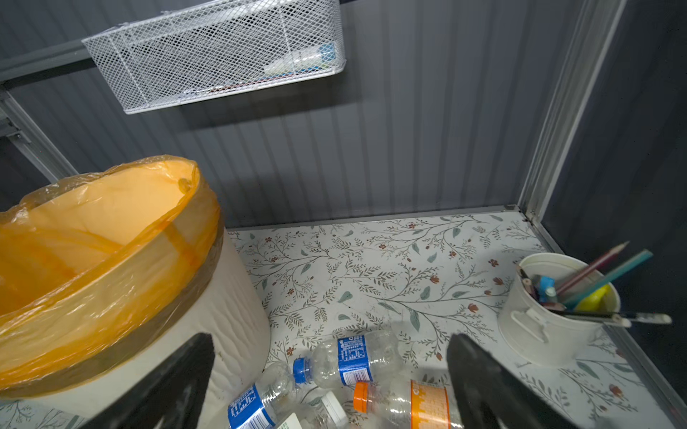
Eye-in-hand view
Under 200 mm from the camera, the orange-capped bottle at 405,405?
Answer: No.
Range to the blue-capped bottle at 349,360? No need to be exact. Reply in plain English.
Answer: The blue-capped bottle at 349,360 sits 331 mm from the camera.
How far away does pixel 128,147 sit from the point where this was shot? No need to be exact. Reply in plain English.
Answer: The camera sees pixel 128,147 at a depth of 617 mm.
Please report the distance between the lens and pixel 580,390. No need to be exact. Reply in plain English.
Answer: Along the camera's viewing axis, pixel 580,390 is 304 mm out.
